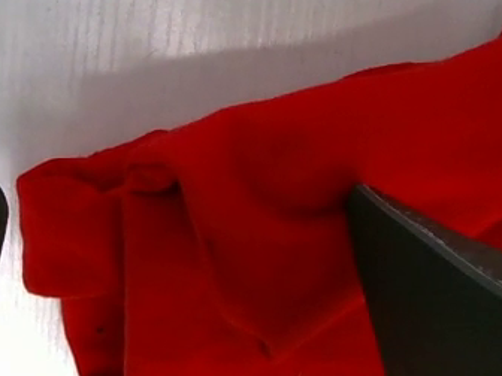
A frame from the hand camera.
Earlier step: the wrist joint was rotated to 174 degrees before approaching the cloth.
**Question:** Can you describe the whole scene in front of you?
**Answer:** Bright red cloth with loose folds covers much of a light greyish-white surface. One of your dark gripper fingers comes in at the lower right, over the cloth, and a bit of something dark shows at the left edge. A soft shadow falls across the surface above the fabric.

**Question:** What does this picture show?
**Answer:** A crumpled, folded piece of red fabric lies on a pale surface, with a dark gripper finger reaching in from the right.

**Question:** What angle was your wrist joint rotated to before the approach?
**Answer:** It was rotated to 174 degrees.

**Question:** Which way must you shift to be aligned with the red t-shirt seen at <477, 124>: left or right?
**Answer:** Right.

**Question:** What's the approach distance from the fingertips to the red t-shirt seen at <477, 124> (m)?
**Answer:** Approx. 0.020 m.

